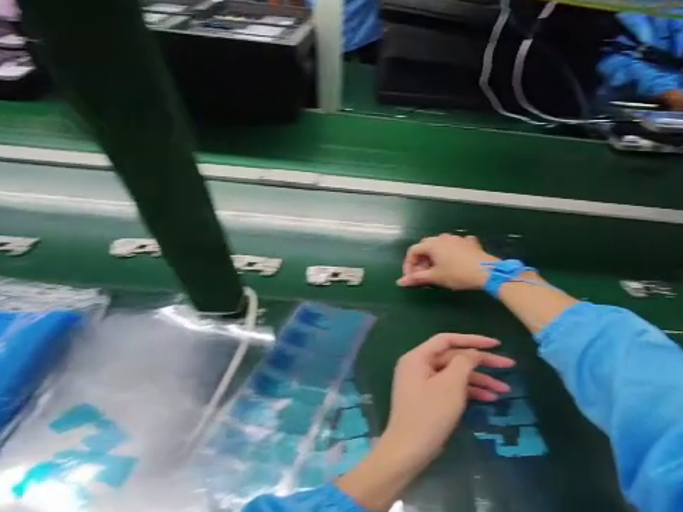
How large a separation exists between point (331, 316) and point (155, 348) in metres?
0.184

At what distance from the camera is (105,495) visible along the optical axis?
367 millimetres

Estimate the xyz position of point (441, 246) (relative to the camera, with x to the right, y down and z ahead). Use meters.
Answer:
(0.119, -0.015, 0.506)

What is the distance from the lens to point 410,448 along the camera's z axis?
1.015ft

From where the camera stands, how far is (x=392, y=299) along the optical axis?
55.1cm

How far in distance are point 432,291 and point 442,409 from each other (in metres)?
0.260

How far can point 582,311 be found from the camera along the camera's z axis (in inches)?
14.00

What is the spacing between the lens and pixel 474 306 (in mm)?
549

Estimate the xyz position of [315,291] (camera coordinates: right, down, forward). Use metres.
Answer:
(-0.029, 0.060, 0.558)

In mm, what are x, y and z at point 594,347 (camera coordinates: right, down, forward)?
(201, 96, 318)

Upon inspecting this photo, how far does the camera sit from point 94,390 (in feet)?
1.467

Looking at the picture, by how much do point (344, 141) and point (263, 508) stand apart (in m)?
1.080

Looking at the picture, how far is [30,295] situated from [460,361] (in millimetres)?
460

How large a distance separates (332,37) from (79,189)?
1.821 feet

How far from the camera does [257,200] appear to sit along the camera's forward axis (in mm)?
1278

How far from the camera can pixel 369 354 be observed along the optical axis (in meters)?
0.472

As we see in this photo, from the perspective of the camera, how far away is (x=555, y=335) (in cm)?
35.3
